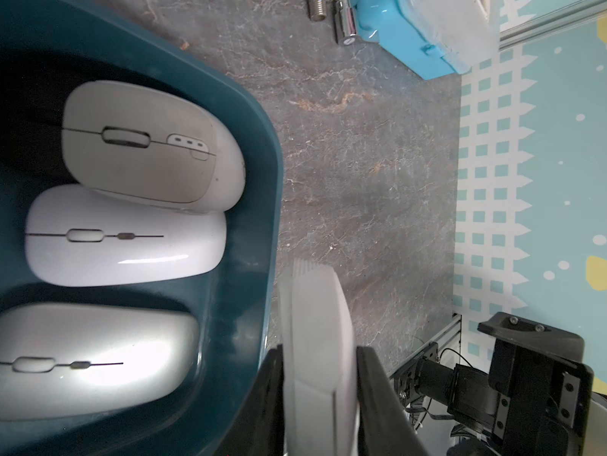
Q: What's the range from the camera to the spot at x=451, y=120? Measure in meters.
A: I'd estimate 0.629 meters.
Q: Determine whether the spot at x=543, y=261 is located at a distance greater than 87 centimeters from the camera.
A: no
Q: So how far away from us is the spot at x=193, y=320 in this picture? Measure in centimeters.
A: Somewhere near 20.2 centimeters.
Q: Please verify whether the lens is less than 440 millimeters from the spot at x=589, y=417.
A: yes
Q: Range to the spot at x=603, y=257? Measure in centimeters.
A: Its depth is about 52.5 centimeters.
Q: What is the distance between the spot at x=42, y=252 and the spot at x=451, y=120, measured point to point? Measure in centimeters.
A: Around 76.1 centimeters, point to point.
